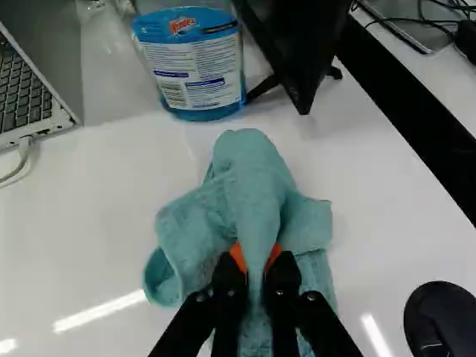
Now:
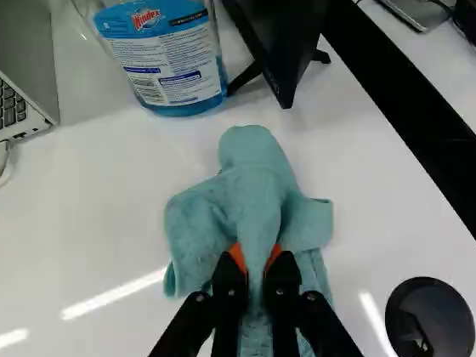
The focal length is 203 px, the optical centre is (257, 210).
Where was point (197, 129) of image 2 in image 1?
[216, 133]
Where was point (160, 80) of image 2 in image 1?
[186, 84]
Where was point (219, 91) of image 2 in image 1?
[239, 98]
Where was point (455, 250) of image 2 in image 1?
[469, 255]
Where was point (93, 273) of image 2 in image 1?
[107, 267]
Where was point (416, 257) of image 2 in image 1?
[432, 262]
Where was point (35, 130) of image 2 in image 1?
[59, 128]
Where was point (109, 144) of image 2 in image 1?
[130, 143]
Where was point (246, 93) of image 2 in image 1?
[263, 102]
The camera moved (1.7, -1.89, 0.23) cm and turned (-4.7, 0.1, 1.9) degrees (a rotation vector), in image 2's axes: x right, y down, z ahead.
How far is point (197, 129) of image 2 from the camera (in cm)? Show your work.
Match in image 1: (216, 133)
Lens distortion: small
Corrected for the turn = (216, 133) rotated by (4.7, -0.1, -1.9) degrees = (211, 115)
Shift in x = 211 - 197 = 14 px
Pixels from centre = 211 - 257 = -46 px
Depth = (focal length · move right - pixels from centre · move ahead) / shift = (203 · 1.7 - (-46) · 0.23) / 14 = (345.1 - (-10.58)) / 14 = 355.68 / 14 = 25.4 cm
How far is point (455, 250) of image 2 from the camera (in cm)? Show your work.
Match in image 1: (469, 255)
Lens distortion: too large to triangulate
Depth by eye ≈ 21.2 cm
